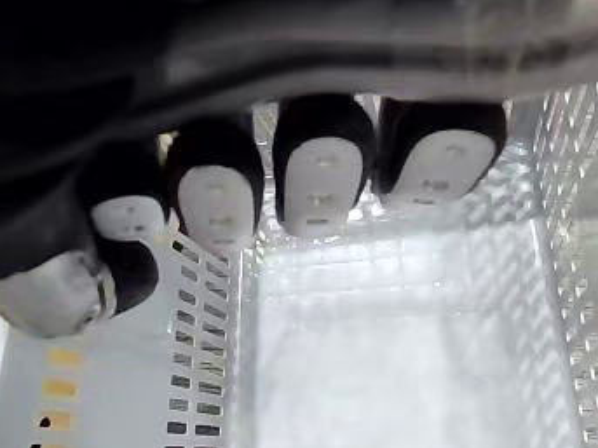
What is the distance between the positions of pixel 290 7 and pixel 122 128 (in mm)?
28

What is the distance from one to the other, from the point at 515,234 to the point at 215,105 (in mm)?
340

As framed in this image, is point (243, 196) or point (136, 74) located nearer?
point (136, 74)

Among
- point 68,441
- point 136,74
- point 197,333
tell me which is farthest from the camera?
point 197,333

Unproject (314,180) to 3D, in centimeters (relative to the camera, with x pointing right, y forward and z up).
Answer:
(0.3, 9.7, 0.8)

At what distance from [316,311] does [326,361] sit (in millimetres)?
40

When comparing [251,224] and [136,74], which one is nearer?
[136,74]

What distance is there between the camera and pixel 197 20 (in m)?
0.069

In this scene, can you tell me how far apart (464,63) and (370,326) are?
0.308 m

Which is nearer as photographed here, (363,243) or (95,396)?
(95,396)

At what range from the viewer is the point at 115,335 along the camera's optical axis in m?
0.272

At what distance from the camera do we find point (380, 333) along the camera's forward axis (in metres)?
0.364

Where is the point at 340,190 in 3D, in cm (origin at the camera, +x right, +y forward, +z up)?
(0.7, 10.0, 0.6)

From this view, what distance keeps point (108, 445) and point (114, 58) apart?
237mm

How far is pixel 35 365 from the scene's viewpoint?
21.4cm

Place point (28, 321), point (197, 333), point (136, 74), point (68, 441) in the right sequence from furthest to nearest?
point (197, 333) > point (68, 441) > point (28, 321) > point (136, 74)

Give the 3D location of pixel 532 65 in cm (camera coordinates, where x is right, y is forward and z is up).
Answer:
(3.0, 7.5, 2.0)

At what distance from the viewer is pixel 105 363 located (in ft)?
0.850

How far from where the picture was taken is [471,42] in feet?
0.243

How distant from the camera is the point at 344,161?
0.092 meters

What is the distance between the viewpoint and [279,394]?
35.5 centimetres

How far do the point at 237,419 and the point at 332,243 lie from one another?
153mm

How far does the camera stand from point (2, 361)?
197mm
